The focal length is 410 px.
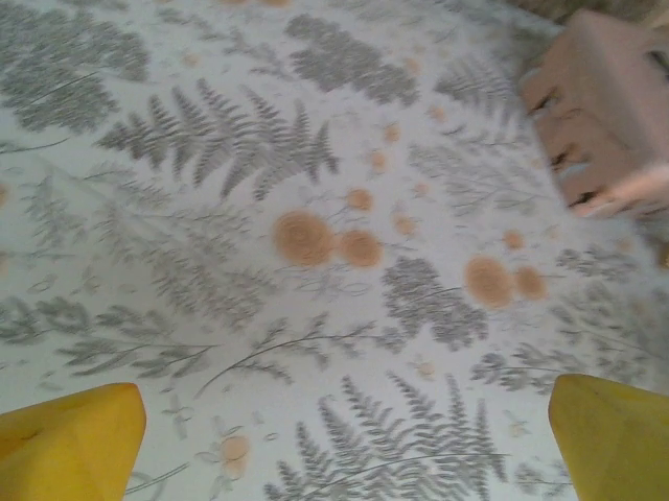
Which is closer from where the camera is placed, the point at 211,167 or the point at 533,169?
the point at 211,167

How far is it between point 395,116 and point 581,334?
23.5cm

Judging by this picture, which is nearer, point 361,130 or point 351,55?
point 361,130

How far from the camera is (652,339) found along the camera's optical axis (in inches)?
13.72

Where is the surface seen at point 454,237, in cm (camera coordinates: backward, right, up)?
(-31.7, 9.0, 1.1)

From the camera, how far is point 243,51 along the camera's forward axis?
1.046ft

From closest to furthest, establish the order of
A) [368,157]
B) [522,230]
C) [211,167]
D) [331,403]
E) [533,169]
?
[331,403] → [211,167] → [368,157] → [522,230] → [533,169]

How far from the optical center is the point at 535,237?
0.349m

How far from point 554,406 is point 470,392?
0.186 metres

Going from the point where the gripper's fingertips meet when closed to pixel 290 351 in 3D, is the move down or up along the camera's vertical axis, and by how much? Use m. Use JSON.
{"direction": "down", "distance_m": 0.024}

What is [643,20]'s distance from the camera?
54.5 centimetres

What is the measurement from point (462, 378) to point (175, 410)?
0.176m

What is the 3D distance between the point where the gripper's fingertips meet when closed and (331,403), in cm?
14.8

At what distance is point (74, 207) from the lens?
8.91 inches

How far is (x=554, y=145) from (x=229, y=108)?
308 millimetres

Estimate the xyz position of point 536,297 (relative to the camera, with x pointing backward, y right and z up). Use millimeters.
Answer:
(-321, 157, -37)

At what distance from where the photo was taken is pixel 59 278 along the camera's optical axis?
20.9 cm

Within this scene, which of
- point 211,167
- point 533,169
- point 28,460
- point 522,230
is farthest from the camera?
point 533,169

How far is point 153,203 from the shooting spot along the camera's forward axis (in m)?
0.243

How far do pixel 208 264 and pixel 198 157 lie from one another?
7.6 centimetres

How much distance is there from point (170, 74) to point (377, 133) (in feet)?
0.528

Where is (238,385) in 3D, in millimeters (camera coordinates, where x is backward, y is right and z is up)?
(-219, -53, -72)

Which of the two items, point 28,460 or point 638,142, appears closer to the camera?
point 28,460

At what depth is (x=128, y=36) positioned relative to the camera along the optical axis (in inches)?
11.29

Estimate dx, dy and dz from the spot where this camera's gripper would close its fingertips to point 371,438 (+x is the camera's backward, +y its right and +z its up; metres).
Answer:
(-0.138, 0.017, -0.073)

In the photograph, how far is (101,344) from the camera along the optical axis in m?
0.204

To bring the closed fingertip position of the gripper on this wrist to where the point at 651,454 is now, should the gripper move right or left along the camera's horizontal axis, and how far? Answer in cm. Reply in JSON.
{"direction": "right", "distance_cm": 4.9}
